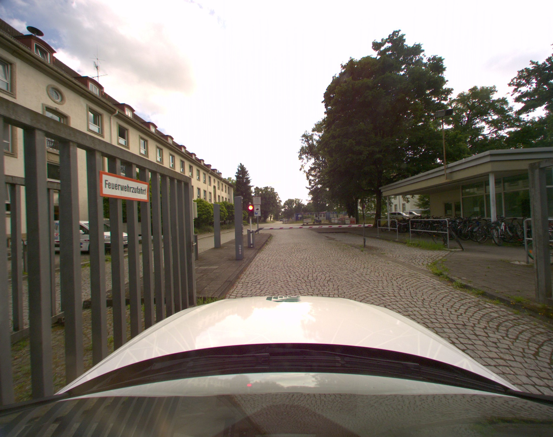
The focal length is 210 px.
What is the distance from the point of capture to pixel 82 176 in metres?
1.58

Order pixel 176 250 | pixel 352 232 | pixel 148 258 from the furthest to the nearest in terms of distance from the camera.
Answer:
1. pixel 352 232
2. pixel 176 250
3. pixel 148 258

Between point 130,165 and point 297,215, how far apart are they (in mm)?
63561

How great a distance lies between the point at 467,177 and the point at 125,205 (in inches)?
539

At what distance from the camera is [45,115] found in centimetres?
132

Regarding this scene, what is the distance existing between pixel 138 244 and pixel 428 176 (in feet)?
47.7

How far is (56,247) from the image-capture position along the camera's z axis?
1.38 metres

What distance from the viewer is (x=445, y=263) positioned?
570cm

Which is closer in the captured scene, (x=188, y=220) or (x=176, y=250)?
(x=176, y=250)

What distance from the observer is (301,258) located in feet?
25.3

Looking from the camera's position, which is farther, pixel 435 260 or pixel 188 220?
pixel 435 260

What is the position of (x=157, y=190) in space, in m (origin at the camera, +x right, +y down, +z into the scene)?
(-1.50, -0.32, 2.51)

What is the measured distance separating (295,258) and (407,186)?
1127 cm

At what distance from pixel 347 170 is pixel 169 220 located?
21.0 metres

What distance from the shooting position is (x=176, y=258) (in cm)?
287

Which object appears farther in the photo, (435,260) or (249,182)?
(249,182)

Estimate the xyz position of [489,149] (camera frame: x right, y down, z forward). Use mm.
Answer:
(8466, -2704, 8373)

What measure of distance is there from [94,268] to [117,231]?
0.37 metres

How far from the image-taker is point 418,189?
46.2 feet

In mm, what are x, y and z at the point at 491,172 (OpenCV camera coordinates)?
(8979, -1882, 8824)

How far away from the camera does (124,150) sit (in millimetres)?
1968

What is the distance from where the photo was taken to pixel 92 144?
166cm

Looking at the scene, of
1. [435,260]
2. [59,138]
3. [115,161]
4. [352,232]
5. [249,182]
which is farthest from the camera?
[249,182]
